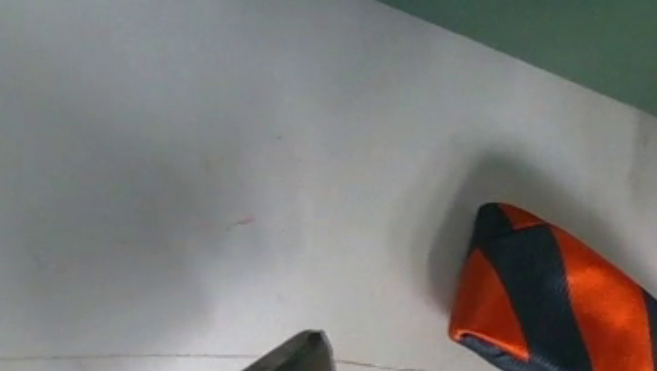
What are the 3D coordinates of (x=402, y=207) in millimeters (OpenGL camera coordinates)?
(18, -5, -189)

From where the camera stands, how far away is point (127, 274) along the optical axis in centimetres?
16.0

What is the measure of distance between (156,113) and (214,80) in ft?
0.046

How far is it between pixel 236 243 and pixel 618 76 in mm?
106

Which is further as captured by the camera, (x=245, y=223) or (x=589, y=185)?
(x=589, y=185)

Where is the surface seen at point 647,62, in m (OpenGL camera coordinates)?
(0.076, 0.030, -0.178)

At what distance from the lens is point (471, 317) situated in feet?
0.580

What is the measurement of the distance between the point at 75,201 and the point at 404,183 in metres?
0.072

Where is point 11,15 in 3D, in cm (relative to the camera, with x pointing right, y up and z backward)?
(-5.4, 3.0, -15.7)

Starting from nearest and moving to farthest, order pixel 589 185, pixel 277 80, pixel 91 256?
pixel 91 256
pixel 277 80
pixel 589 185

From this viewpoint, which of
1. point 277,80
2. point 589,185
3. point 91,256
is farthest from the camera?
point 589,185

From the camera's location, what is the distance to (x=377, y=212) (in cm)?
18.6

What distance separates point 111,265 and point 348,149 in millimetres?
57

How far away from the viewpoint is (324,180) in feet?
0.594

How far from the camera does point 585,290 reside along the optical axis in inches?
7.44

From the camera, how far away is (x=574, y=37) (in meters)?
0.174

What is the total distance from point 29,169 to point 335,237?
0.062 m

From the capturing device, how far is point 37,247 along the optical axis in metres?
0.154

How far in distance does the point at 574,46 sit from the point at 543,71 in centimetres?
3.3

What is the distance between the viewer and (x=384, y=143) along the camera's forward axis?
18.9cm

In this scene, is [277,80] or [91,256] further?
[277,80]

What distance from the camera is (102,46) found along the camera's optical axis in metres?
0.163
